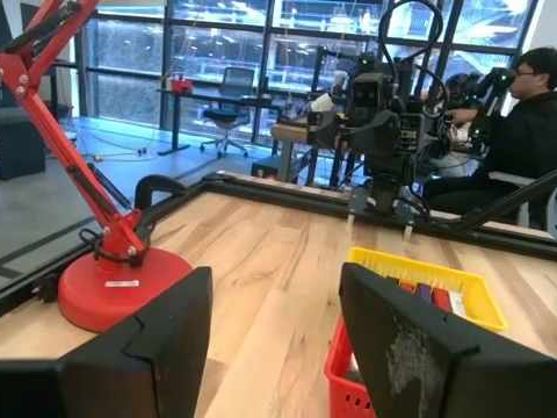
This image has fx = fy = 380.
- Please tell me the depth of point (448, 366) as seen from the camera. In centimetres, please. Leave out the unit.
= 6.1
- I want to know how far the table located at (267, 267) is from point (339, 199). In centimetres, please. Leave out the unit.
= 35.8
- What is the distance between the camera and the table located at (267, 267)? In centimetres, please. Leave out the unit.
= 52.1
